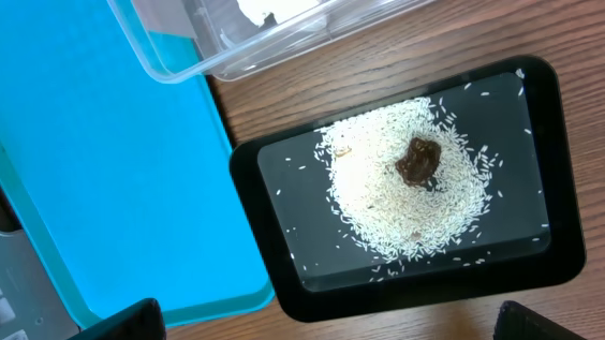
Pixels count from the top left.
In this image, the depth of the black tray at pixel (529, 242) is roughly 32 cm.
Distance from the fingertips to the rice at pixel (393, 210): 24 cm.
The lateral correction needed for the black tray is to the right.
